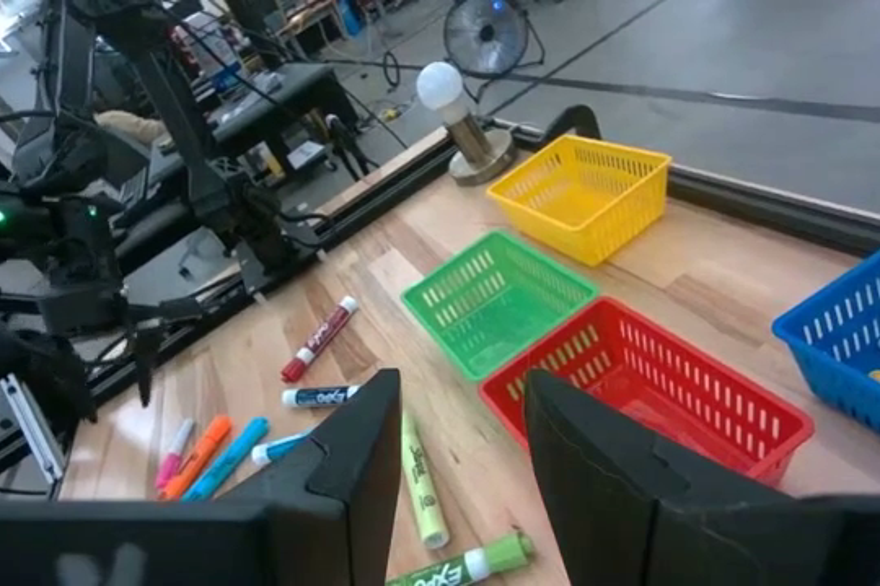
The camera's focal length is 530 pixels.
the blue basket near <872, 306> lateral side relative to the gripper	Right.
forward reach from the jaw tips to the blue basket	18.1 cm.
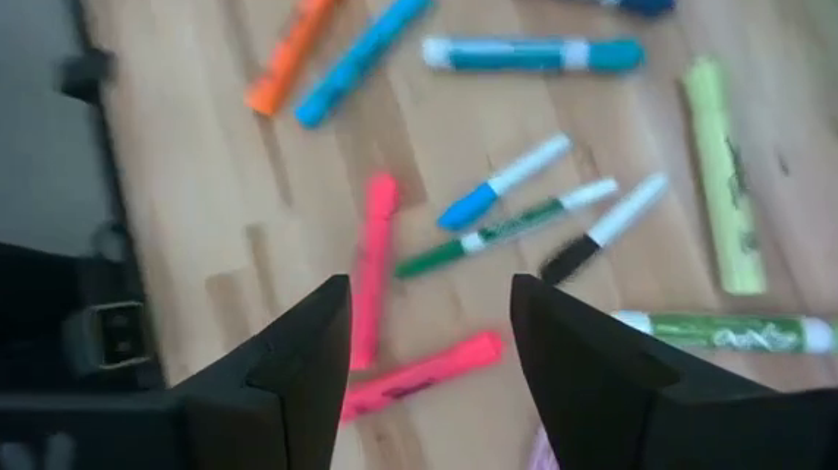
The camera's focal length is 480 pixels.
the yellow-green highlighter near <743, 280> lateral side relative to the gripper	Right.
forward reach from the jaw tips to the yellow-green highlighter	10.6 cm.
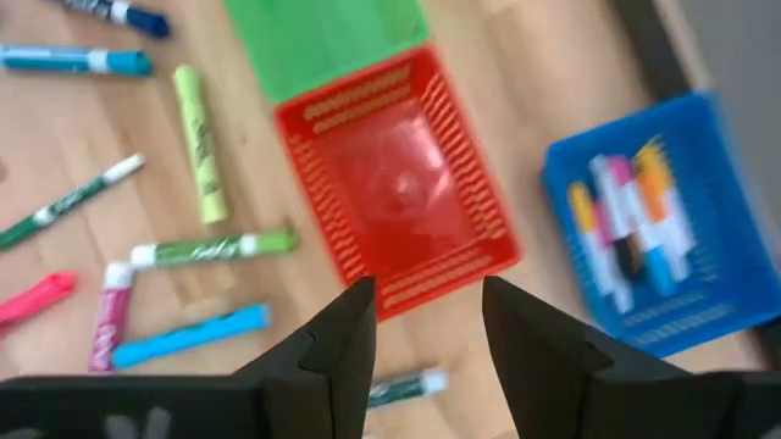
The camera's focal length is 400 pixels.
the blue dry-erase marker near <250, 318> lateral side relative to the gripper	Left.
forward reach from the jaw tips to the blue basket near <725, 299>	13.9 cm.
